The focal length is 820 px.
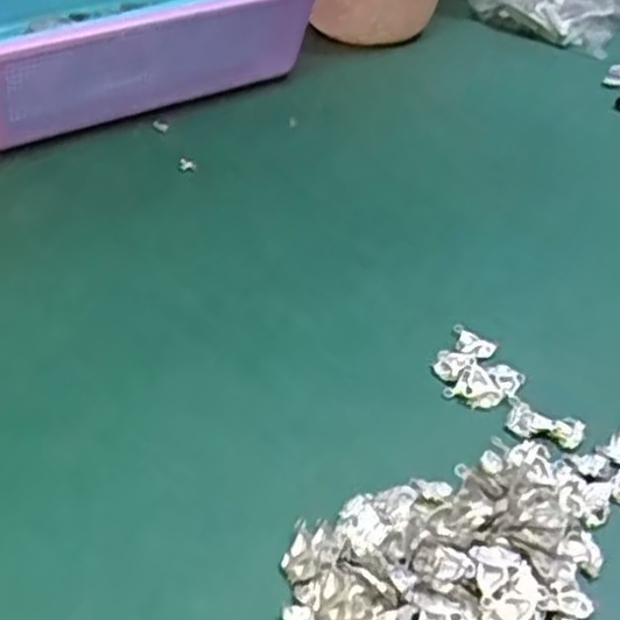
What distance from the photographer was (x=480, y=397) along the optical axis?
0.361 m

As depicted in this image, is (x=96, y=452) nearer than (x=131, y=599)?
No

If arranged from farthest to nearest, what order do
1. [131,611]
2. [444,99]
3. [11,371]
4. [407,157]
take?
[444,99] → [407,157] → [11,371] → [131,611]

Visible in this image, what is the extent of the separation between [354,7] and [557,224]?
0.279 m

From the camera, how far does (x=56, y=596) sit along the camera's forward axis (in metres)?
0.281

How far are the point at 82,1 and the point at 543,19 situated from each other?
396mm

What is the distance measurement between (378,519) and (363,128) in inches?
12.81

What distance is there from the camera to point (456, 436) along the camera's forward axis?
34.6 cm

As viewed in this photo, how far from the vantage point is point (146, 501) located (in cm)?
31.3

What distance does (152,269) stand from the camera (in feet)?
1.409

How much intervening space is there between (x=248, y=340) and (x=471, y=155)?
23.6 cm

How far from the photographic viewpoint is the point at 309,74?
0.640 meters

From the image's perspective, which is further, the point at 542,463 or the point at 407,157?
the point at 407,157

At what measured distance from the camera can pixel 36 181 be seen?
0.487 metres

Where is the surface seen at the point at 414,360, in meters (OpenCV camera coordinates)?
(0.048, 0.023, 0.387)

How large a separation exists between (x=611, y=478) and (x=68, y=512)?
207 mm

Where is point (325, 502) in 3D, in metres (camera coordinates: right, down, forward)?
(0.006, 0.072, 0.315)

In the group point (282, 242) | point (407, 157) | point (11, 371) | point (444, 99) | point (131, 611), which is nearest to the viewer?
point (131, 611)

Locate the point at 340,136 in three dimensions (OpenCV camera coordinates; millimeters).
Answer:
(21, -117, 549)

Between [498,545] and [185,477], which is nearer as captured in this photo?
[498,545]

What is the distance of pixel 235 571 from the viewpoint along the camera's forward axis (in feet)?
0.956

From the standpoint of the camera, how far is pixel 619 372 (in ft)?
1.261

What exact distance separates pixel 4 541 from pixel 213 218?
0.728ft
